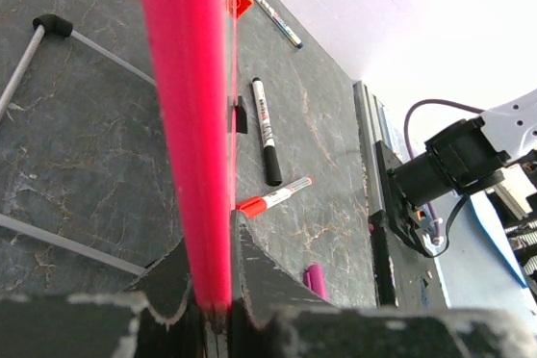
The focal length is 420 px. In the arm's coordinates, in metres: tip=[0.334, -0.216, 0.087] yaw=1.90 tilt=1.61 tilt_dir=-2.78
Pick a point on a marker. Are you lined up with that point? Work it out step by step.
Marker: pixel (269, 153)
Spot straight below the gripper: (105, 301)
Offset right in the image ~ 0.128 m
Offset up in the image ~ 0.178 m
Image right, in the arm's axes = (cos(yaw), sin(yaw)) = (cos(1.90), sin(1.90)) = (-0.323, 0.946)
Image up, in the arm's axes = (-sin(yaw), cos(yaw)) = (-0.946, -0.323)
Move = offset right * image right + offset up * image up = 0.128 * (-0.323, 0.946) + 0.178 * (-0.946, -0.323) = (-0.210, 0.064) m
New position = tip + move = (0.334, -0.216) + (-0.210, 0.064) = (0.124, -0.152) m
Distance to move = sqrt((-0.210)**2 + 0.064**2) = 0.220 m
Lined up (within 0.02 m)? 0.220 >= 0.02, so no
